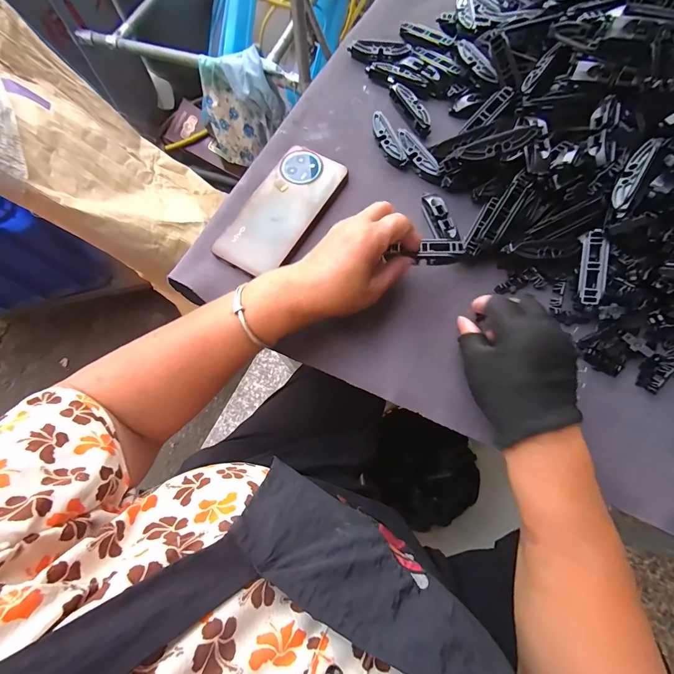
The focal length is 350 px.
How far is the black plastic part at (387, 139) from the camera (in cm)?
40.5
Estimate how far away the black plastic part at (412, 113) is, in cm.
41.9
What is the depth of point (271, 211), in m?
0.374
